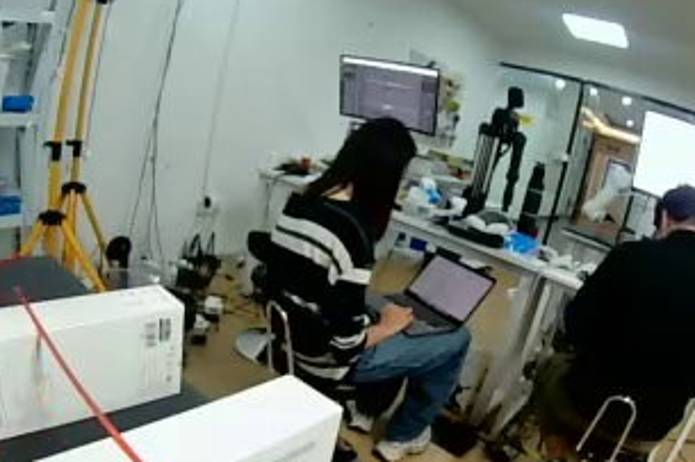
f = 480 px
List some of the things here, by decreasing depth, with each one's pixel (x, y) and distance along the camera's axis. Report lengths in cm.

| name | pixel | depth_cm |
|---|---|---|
| computer monitor | [370, 89] | 243.2 |
| laptop | [445, 292] | 158.1 |

